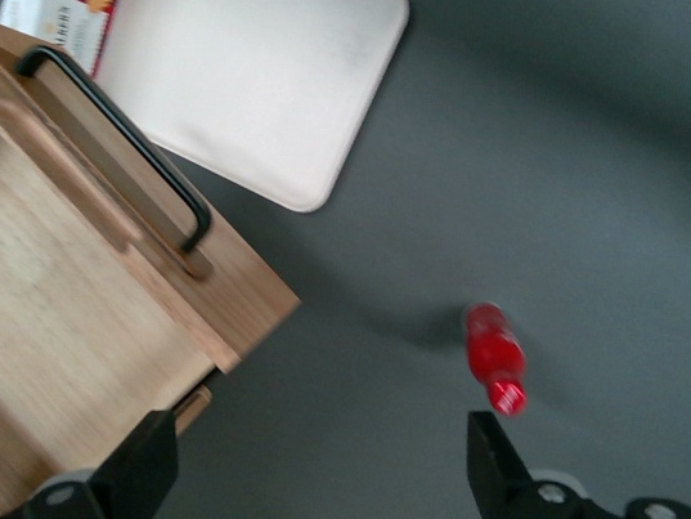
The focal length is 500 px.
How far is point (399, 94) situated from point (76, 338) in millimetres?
394

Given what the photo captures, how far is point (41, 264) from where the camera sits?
382 mm

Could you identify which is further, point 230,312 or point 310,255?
point 310,255

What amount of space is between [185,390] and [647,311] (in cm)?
49.0

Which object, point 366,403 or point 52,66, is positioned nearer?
point 52,66

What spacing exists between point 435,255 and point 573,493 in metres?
0.48

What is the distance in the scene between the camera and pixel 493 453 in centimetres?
11.2

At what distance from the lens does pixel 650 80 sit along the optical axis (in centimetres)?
50.0

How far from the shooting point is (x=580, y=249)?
0.55 m

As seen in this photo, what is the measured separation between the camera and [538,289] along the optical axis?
562 millimetres

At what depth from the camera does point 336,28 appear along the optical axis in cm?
53.5

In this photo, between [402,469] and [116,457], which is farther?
[402,469]

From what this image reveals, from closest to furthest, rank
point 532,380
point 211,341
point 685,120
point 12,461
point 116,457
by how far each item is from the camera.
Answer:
1. point 116,457
2. point 211,341
3. point 12,461
4. point 685,120
5. point 532,380

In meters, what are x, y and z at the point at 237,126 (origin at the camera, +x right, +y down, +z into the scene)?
(-0.126, -0.155, 0.574)

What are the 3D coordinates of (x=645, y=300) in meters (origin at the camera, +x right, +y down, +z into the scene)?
(0.333, 0.046, 0.546)

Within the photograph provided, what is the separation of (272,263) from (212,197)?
107 millimetres

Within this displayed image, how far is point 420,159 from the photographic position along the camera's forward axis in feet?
1.81

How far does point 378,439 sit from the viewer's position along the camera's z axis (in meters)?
0.63

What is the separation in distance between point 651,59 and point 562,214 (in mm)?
176

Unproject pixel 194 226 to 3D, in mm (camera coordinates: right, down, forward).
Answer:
(-99, -22, 324)

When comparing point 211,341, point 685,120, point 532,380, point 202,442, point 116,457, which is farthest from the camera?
point 202,442

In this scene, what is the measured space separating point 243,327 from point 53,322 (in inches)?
7.42

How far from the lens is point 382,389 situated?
2.022 feet
